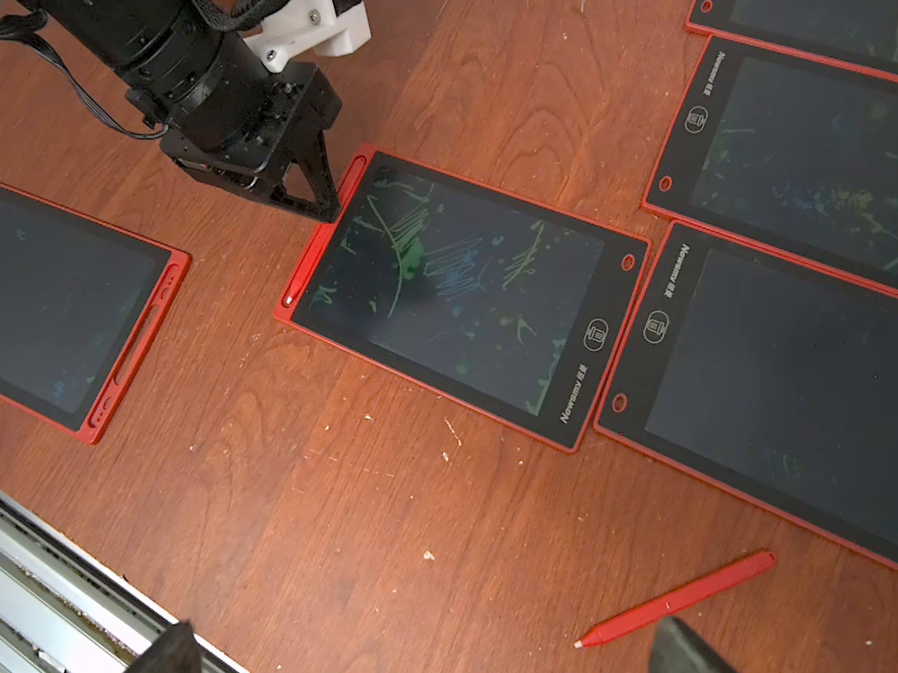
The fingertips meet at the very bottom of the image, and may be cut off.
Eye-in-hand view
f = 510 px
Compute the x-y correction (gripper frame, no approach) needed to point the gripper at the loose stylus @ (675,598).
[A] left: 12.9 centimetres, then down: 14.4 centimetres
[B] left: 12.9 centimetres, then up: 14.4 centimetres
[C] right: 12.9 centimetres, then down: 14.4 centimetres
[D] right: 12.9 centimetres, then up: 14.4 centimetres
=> [C]
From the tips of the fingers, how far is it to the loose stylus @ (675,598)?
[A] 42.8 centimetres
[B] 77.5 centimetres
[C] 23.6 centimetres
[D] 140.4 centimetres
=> [C]
